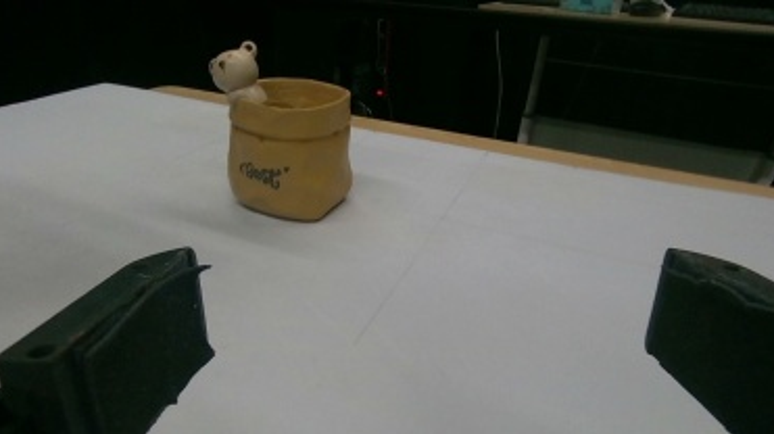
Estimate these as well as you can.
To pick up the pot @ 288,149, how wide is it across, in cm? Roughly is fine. A grasp on the pot @ 288,149 requires a jaw opening of about 8 centimeters.
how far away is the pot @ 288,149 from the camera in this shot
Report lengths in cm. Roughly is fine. The distance from the camera to the pot @ 288,149 is 28 centimeters.
